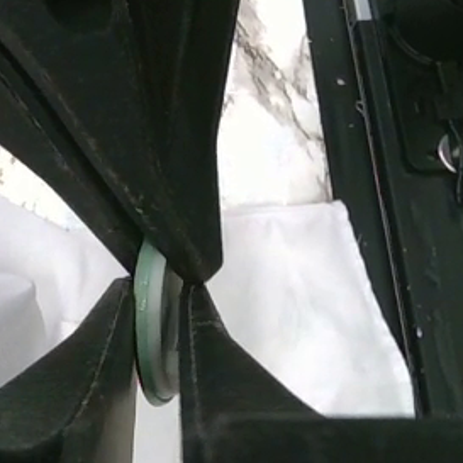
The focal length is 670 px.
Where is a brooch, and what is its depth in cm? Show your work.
Position in the image: (155, 341)
Edge pixels: (157, 250), (157, 406)
Apparent size = 406 - 250 = 156 px
True size ≈ 3.3 cm
Depth = focal length · true size / apparent size = 670 · 3.3 / 156 = 14.2 cm
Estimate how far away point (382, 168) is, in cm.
41.1
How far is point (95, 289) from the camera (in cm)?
35.3
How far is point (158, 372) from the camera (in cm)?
13.3
